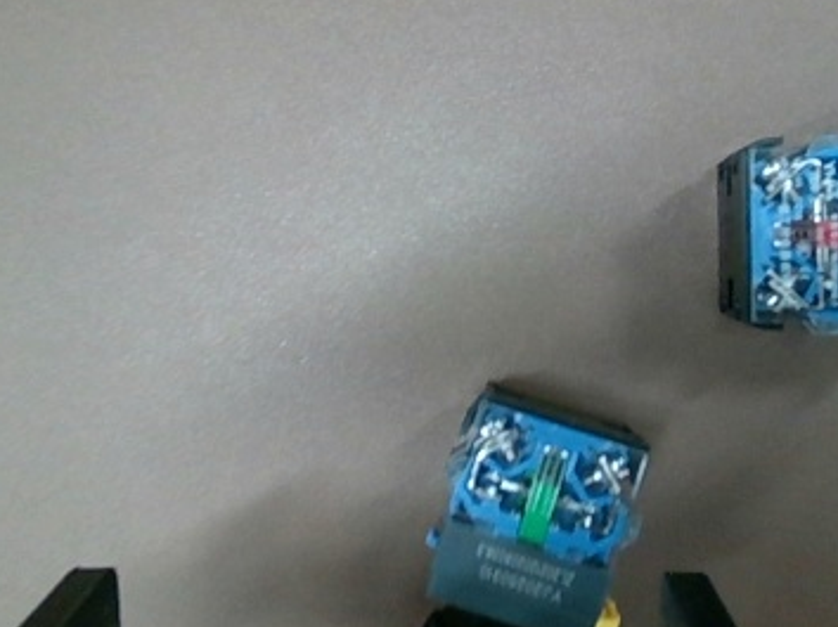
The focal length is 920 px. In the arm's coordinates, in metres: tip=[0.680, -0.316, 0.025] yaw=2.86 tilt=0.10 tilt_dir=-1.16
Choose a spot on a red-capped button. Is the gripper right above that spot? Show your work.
Red-capped button: pixel (514, 611)
Where the gripper would land: (413, 530)
Offset right in the picture: about 0.022 m
Offset up in the picture: about -0.006 m
Picture right, in the arm's axes = (cos(yaw), sin(yaw)) = (cos(2.86), sin(2.86)) = (-0.961, 0.278)
Picture up, in the arm's axes = (-sin(yaw), cos(yaw)) = (-0.278, -0.961)
Move = offset right * picture right + offset up * picture up = 0.022 * (-0.961, 0.278) + (-0.006) * (-0.278, -0.961) = (-0.019, 0.012) m
Goal = tip + move = (0.680, -0.316) + (-0.019, 0.012) = (0.661, -0.304) m
Length of the move = sqrt((-0.019)^2 + 0.012^2) = 0.022 m
Lined up (within 0.02 m)? 0.022 >= 0.02, so no
